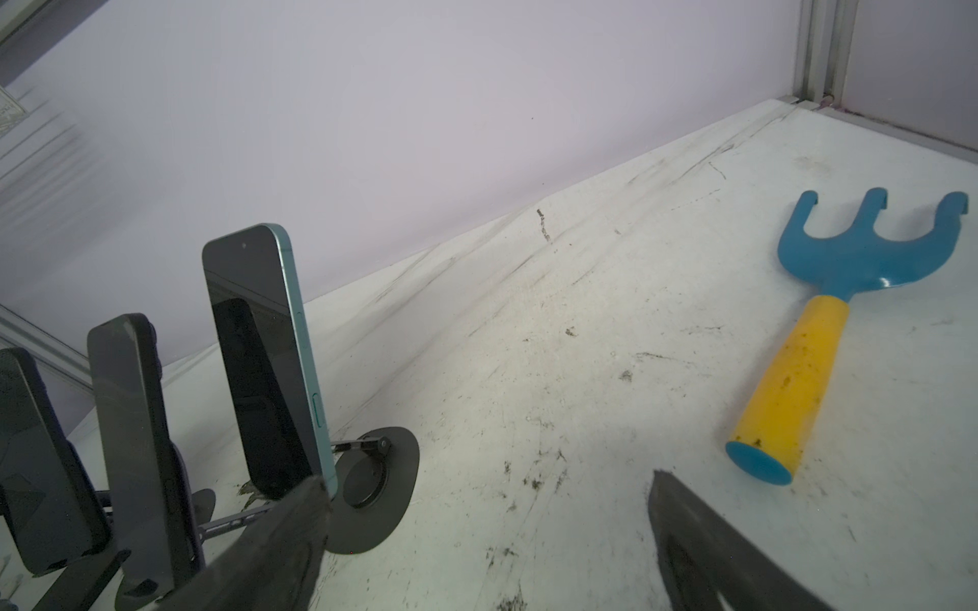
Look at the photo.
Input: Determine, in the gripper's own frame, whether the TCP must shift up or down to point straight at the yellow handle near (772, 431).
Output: down
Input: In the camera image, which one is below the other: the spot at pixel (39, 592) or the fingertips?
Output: The spot at pixel (39, 592)
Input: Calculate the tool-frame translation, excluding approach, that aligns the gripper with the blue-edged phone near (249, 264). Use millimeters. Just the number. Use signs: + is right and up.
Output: [-128, +21]
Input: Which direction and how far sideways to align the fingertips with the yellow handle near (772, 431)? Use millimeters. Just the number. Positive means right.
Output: +128
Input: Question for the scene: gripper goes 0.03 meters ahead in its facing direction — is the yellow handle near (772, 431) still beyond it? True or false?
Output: True
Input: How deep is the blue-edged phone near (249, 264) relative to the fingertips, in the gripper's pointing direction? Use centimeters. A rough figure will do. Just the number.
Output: 11
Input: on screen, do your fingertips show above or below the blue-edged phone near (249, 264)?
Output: Below
